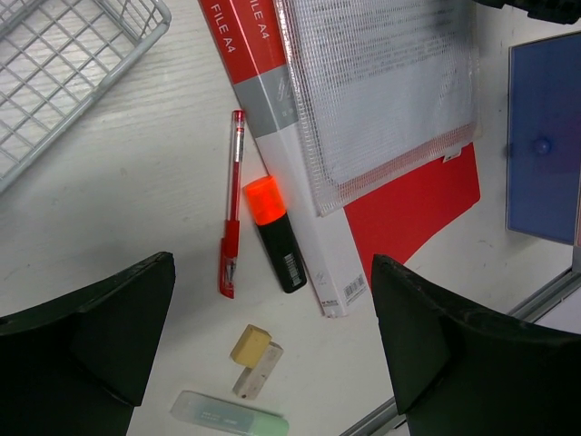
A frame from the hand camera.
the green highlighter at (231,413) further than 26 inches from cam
no
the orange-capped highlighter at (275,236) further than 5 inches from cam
yes
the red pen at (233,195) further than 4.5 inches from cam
yes
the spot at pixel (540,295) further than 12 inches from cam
yes
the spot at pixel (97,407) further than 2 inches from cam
yes
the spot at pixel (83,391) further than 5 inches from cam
no
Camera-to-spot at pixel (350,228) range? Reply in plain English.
Judging by eye, the spot at pixel (350,228) is 12.7 inches from the camera.
